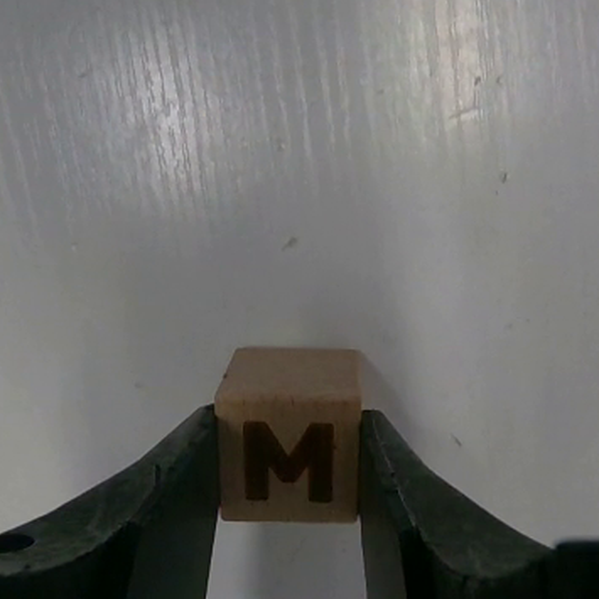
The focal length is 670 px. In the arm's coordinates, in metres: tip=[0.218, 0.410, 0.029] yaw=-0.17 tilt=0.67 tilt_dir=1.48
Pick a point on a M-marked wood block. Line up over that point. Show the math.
M-marked wood block: pixel (287, 404)
Where the gripper would land: (290, 424)
Offset right in the image ≈ 0.001 m
Offset up in the image ≈ 0.011 m
Image right, in the arm's axes = (cos(yaw), sin(yaw)) = (cos(-0.17), sin(-0.17)) = (0.986, -0.169)
Image up, in the arm's axes = (-sin(yaw), cos(yaw)) = (0.169, 0.986)
Move = offset right × image right + offset up × image up = 0.001 × (0.986, -0.169) + 0.011 × (0.169, 0.986) = (0.003, 0.011) m
Target = tip + move = (0.218, 0.410) + (0.003, 0.011) = (0.221, 0.421) m
Distance to move = √(0.003² + 0.011²) = 0.011 m
Lined up before the move (within 0.02 m)? 0.011 < 0.02, so yes
